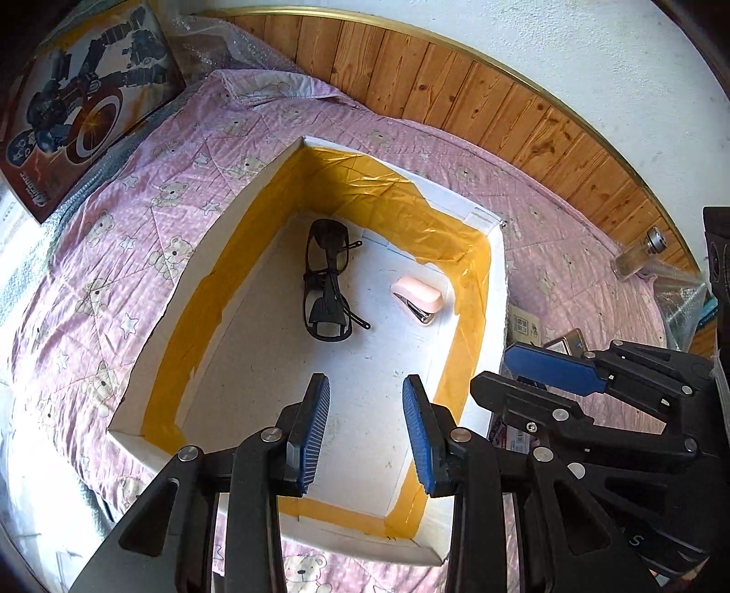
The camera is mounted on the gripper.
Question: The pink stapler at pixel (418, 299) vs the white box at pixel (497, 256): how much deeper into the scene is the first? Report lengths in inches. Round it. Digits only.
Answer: 2

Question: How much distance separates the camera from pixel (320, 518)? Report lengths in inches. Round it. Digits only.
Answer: 6

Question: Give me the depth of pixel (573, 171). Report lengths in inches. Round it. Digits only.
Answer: 18

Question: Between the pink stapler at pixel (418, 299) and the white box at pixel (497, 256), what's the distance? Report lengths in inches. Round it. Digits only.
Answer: 4

